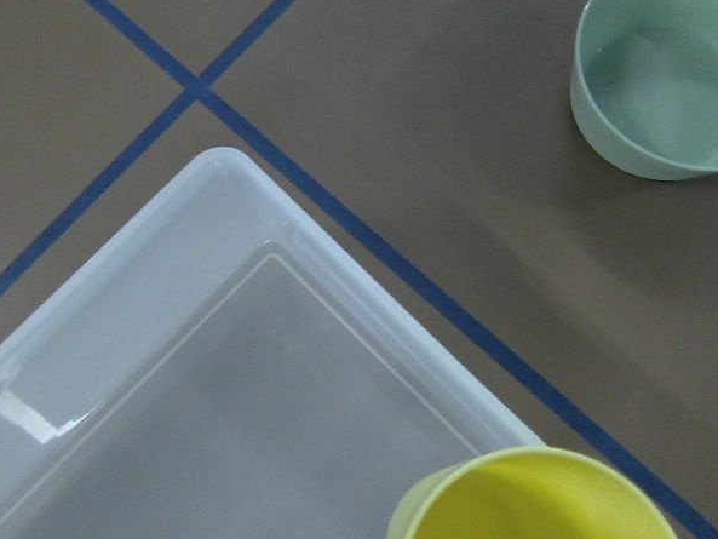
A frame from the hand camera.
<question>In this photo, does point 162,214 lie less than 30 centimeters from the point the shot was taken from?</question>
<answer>yep</answer>
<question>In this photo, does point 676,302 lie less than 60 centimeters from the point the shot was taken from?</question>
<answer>yep</answer>
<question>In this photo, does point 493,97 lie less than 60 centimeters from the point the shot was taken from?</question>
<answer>yep</answer>
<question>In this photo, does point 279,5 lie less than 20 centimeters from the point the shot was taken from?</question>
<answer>nope</answer>
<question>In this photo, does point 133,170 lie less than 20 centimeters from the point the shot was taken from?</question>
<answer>nope</answer>
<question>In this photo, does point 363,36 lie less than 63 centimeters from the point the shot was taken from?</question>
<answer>yep</answer>
